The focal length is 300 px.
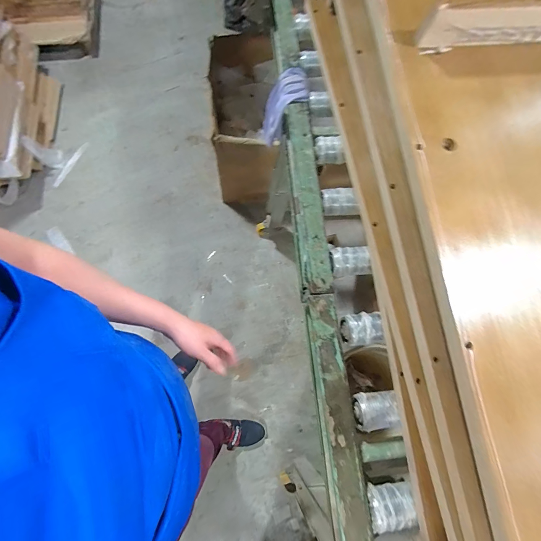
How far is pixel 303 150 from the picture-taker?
721mm

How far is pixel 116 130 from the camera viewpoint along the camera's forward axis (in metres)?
1.609

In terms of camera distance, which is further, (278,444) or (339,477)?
(278,444)

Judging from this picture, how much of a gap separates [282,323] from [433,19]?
3.597 feet

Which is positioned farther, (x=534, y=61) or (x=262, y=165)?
(x=262, y=165)

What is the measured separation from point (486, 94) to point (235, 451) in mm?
1264

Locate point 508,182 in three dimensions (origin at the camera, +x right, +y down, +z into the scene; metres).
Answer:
(0.339, -0.125, 0.432)

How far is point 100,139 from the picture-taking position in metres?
1.592

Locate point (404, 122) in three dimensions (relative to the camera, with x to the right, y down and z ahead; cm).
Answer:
(18.9, -20.9, 42.8)

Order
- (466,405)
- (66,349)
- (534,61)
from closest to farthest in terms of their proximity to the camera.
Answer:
1. (66,349)
2. (466,405)
3. (534,61)

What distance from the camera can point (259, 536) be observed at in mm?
1062

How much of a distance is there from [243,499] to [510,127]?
4.349ft

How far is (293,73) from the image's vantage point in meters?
0.806

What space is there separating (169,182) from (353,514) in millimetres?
1484

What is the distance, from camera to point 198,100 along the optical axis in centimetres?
164.9

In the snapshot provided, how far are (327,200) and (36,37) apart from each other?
6.144ft

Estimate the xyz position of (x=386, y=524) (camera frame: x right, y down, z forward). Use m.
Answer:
(0.185, 0.406, 0.485)

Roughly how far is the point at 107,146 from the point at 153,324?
4.942 ft

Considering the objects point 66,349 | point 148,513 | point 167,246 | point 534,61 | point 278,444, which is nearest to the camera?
point 66,349

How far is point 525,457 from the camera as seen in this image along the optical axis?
39.0 cm

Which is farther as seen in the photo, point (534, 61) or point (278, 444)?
point (278, 444)

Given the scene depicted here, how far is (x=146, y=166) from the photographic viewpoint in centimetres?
155.4

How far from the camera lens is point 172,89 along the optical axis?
1.706 metres
